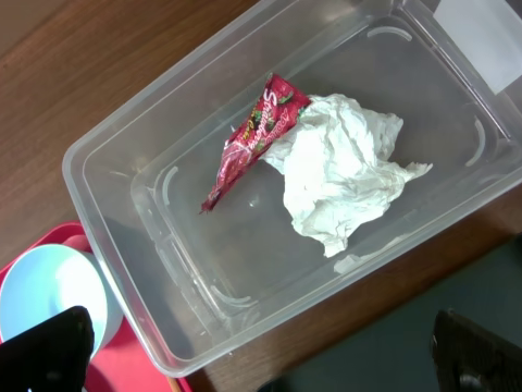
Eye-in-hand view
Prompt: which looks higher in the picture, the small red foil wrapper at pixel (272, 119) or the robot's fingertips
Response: the small red foil wrapper at pixel (272, 119)

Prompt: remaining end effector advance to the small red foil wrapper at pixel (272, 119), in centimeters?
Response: approximately 22.8 centimeters

